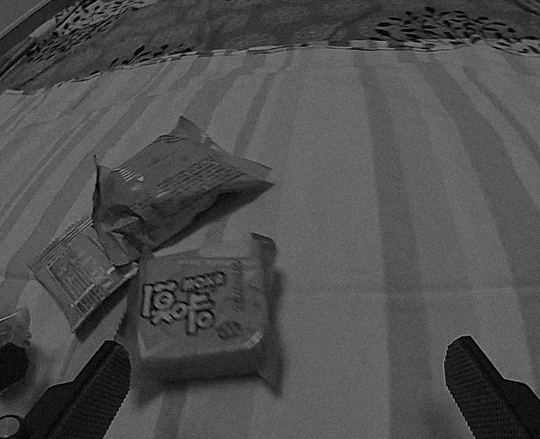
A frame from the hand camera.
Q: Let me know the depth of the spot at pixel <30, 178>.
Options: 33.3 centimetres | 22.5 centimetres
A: 33.3 centimetres
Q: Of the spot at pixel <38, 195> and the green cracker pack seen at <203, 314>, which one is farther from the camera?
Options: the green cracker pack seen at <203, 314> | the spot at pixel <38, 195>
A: the spot at pixel <38, 195>
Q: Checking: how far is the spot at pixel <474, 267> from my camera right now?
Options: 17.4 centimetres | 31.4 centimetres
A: 17.4 centimetres
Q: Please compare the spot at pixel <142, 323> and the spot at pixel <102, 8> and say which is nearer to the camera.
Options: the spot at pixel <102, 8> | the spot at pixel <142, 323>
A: the spot at pixel <142, 323>
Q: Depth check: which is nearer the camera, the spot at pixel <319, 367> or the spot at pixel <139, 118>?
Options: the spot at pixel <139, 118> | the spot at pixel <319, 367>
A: the spot at pixel <319, 367>
